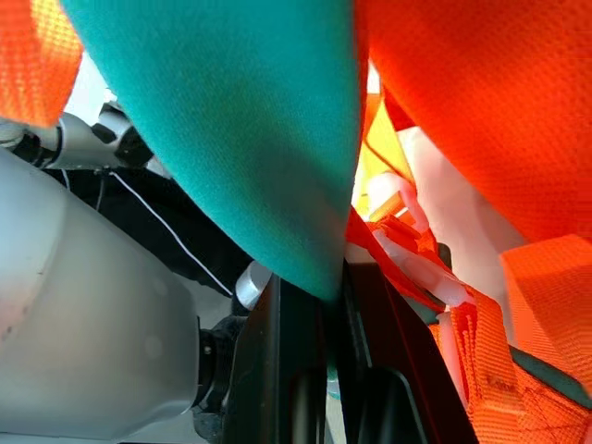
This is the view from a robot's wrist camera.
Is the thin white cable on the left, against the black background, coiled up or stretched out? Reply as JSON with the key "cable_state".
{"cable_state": "stretched out"}
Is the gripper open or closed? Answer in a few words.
Closed, or nearly closed
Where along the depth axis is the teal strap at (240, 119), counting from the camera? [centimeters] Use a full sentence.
The camera sees the teal strap at (240, 119) at a depth of 5.9 cm.
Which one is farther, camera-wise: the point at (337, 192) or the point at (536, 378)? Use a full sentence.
Looking at the point at (337, 192) and the point at (536, 378), the one further back is the point at (536, 378).
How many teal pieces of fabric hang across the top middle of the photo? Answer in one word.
One
